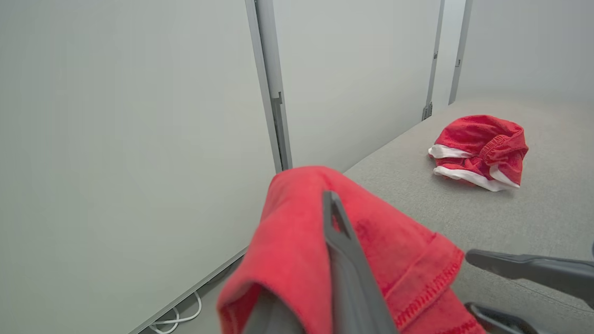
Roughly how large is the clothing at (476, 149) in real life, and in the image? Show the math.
Physical span ≈ 15.8 cm
Edges: (438, 138), (521, 162)
Span in pixels = √((521 - 438)² + (162 - 138)²) = 86 px
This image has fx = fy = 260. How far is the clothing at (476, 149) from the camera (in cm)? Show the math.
Distance = focal length · physical span / span in pixels = 260 · 15.8 / 86 = 47.8 cm
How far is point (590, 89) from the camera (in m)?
0.97
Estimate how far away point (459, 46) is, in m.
1.30
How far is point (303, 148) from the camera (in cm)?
87.5
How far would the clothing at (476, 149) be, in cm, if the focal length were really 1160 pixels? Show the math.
Distance = focal length · physical span / span in pixels = 1160 · 15.8 / 86 = 213.1 cm
